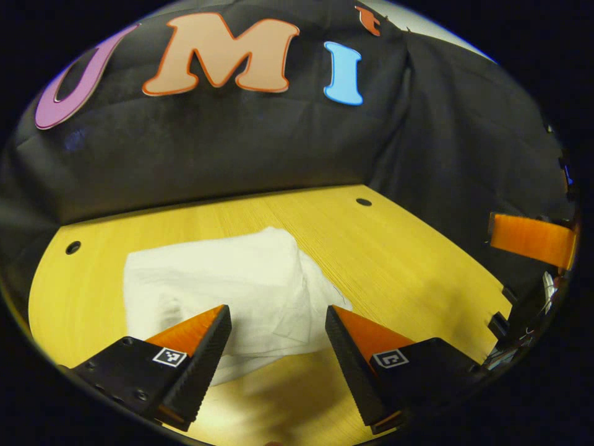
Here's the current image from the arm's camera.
- The surface at (329,140) further away than the surface at (333,295)?
- yes
- From where the camera is, is the surface at (327,231) the more distant one compared to the surface at (328,146)?
- no
- Depth of the surface at (267,144) from the viewer? Tell me briefly.
- 44.6 cm.
- Now find how far the surface at (267,144) is from the surface at (327,231). Tell me briefly.
- Roughly 27.4 cm in a straight line.
- Could you estimate how far the surface at (432,287) is from the camera? Answer in a sentence.
- That's 28.4 cm.
- Tell me the distance from the viewpoint to the surface at (237,174). Tell me briefly.
- 46.3 cm, roughly.
